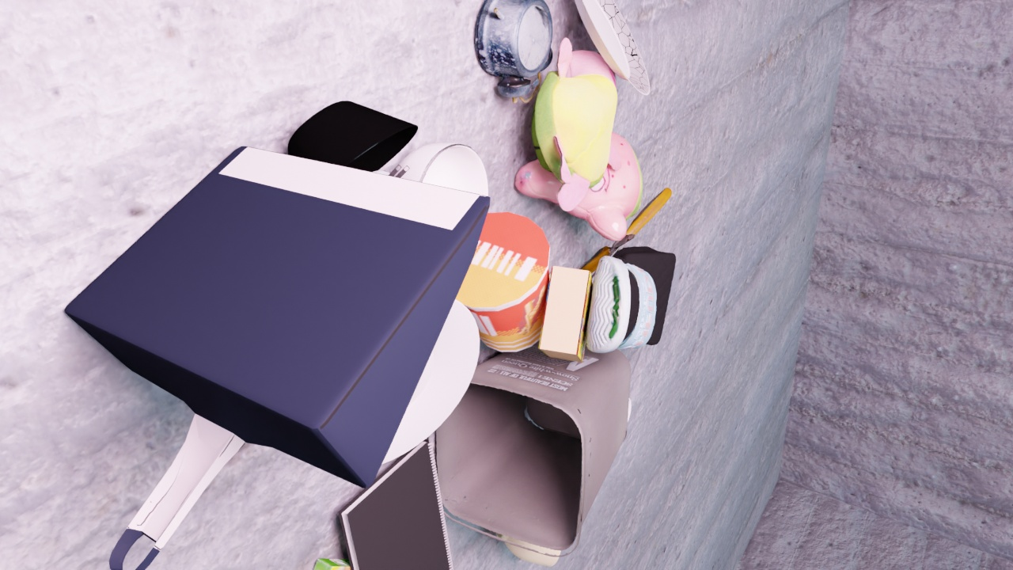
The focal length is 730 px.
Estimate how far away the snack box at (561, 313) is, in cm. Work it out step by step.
Edges: (572, 268), (559, 359)
Real span ~ 10.2 cm
Span in the image = sqrt((572 - 559)**2 + (359 - 268)**2) = 92 px
Depth = focal length * real span / span in the image = 730 * 10.2 / 92 = 80.9 cm
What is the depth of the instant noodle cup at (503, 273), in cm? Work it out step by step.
Edges: (519, 214), (492, 349)
Real span ~ 15.4 cm
Span in the image = sqrt((519 - 492)**2 + (349 - 214)**2) = 138 px
Depth = focal length * real span / span in the image = 730 * 15.4 / 138 = 81.5 cm
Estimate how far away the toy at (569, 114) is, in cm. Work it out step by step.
Edges: (589, 52), (563, 211)
Real span ~ 18.8 cm
Span in the image = sqrt((589 - 563)**2 + (211 - 52)**2) = 161 px
Depth = focal length * real span / span in the image = 730 * 18.8 / 161 = 85.2 cm
